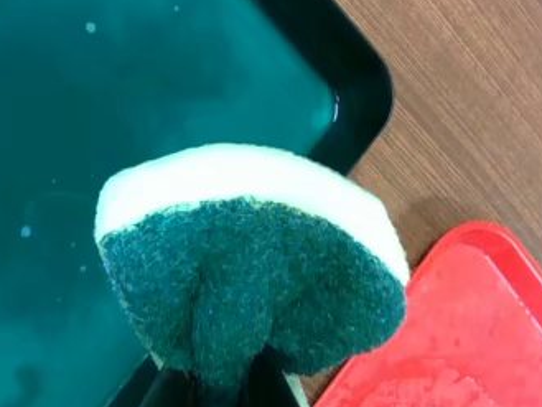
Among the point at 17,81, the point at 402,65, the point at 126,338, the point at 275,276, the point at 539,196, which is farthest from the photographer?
the point at 539,196

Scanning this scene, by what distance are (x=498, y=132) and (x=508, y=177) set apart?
29 mm

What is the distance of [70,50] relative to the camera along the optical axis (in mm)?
232

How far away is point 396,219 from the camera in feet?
1.039

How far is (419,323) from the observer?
320mm

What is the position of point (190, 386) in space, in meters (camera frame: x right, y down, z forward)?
(-0.012, 0.026, 0.076)

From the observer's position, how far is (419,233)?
1.064 ft

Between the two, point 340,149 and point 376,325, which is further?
point 340,149

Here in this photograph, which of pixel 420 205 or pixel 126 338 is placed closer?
pixel 126 338

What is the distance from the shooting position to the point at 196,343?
8.0 cm

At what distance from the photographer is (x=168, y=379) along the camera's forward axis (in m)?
0.077

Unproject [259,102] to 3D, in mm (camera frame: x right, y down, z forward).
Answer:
(-7, -52, 275)

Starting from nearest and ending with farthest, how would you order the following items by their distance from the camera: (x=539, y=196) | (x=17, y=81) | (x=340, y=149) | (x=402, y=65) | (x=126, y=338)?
(x=17, y=81) → (x=126, y=338) → (x=340, y=149) → (x=402, y=65) → (x=539, y=196)

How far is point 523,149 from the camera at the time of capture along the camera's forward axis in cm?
36.4

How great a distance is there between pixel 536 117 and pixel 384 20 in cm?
13.4

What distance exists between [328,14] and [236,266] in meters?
0.207

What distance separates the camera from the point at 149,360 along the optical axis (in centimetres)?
24.8

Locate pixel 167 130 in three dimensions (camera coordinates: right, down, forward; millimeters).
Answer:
(-50, -35, 252)

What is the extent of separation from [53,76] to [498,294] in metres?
0.289

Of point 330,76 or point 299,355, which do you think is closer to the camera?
point 299,355

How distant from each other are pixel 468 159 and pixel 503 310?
9.8cm

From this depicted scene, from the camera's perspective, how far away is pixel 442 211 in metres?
0.333
